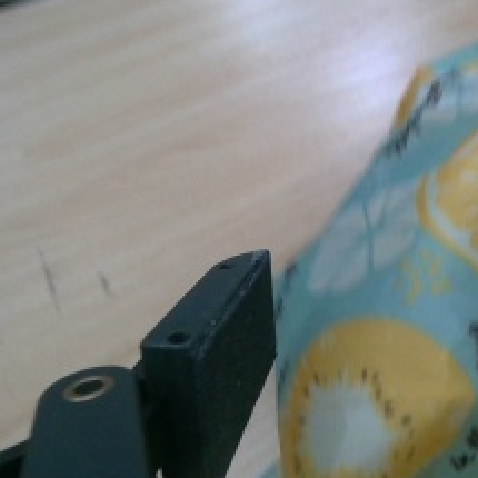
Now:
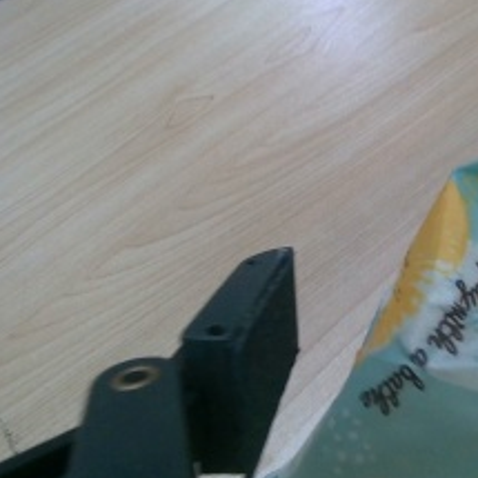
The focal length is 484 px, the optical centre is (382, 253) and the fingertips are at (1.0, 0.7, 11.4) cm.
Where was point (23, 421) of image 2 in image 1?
[63, 263]
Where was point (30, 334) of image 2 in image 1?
[83, 202]
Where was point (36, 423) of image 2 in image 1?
[74, 266]
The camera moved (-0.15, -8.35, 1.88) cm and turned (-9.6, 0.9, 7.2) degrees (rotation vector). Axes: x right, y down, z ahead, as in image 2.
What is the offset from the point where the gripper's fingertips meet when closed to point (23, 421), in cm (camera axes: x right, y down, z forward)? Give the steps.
Same point in image 1: (63, 263)
Lens distortion: small
With the camera's turn undone = (63, 263) rotated by (9.6, -0.9, -7.2) degrees = (49, 223)
Shift in y = 223 - 421 = -198 px
Pixels from centre = 223 - 253 = -30 px
Depth = (focal length · move down - pixels from centre · move ahead) / shift = (484 · (-8.35) - (-30) · 1.88) / (-198) = (-4041.4 - (-56.4)) / (-198) = -3985 / (-198) = 20.1 cm
Right of the camera ≈ -15.1 cm
Down from the camera ≈ 7.0 cm
Offset = (right, down, depth) - fingertips = (-15.1, 7.0, 20.1) - (1.0, 0.7, 11.4) = (-16.1, 6.3, 8.7) cm
Is that point where the fingertips would close? no
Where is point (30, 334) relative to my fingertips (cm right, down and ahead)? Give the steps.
Same point in image 1: (83, 202)
Lens distortion: small
With the camera's turn undone = (83, 202) rotated by (9.6, -0.9, -7.2) degrees = (55, 157)
Shift in y = 157 - 334 = -177 px
Pixels from centre = 157 - 253 = -96 px
Depth = (focal length · move down - pixels from centre · move ahead) / shift = (484 · (-8.35) - (-96) · 1.88) / (-177) = (-4041.4 - (-180.48)) / (-177) = -3860.92 / (-177) = 21.8 cm
Right of the camera ≈ -16.1 cm
Down from the camera ≈ 3.7 cm
Offset = (right, down, depth) - fingertips = (-16.1, 3.7, 21.8) - (1.0, 0.7, 11.4) = (-17.1, 3.0, 10.4) cm
Is that point where the fingertips would close? no
